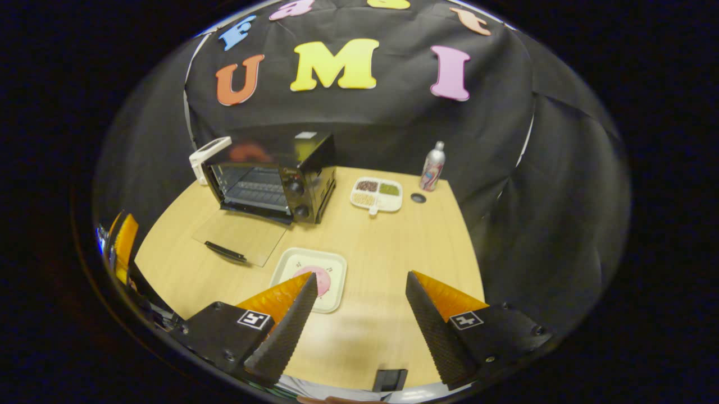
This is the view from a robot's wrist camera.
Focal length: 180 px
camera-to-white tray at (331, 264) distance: 379 millimeters
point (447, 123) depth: 584 millimeters
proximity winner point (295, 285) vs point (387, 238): point (295, 285)
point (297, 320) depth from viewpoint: 85 millimeters
